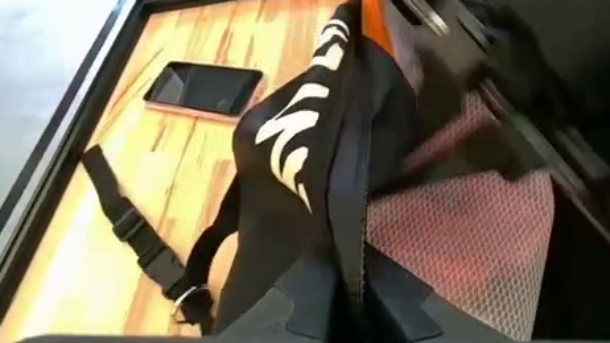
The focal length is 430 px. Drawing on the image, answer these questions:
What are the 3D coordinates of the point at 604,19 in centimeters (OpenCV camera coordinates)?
(9.4, -4.8, 13.6)

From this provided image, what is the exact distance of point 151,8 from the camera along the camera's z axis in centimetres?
65.7

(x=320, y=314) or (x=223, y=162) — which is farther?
(x=223, y=162)

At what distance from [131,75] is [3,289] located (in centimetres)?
31.4

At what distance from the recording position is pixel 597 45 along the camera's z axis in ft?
0.455

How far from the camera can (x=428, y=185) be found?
0.220m

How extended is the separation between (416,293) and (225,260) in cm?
33.7

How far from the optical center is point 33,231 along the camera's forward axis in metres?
0.477

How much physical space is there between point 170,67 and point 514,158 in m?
0.492

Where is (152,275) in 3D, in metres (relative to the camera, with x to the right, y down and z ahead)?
(-0.145, 0.099, 0.401)

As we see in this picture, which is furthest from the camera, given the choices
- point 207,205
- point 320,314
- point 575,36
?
point 207,205

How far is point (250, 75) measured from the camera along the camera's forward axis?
20.49 inches

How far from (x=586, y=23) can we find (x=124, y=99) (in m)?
0.553

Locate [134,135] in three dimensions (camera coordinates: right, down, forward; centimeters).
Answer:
(-21.3, -4.5, 53.0)

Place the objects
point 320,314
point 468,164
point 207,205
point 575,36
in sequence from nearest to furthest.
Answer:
point 320,314
point 575,36
point 468,164
point 207,205

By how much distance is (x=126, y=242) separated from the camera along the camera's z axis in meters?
0.436

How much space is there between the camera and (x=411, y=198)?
22.3 cm

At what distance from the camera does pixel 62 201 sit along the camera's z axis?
1.636 ft

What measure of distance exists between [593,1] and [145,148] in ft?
1.538

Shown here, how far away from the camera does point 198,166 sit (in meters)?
0.471

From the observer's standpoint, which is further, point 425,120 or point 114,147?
point 114,147

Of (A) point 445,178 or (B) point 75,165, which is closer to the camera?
(A) point 445,178
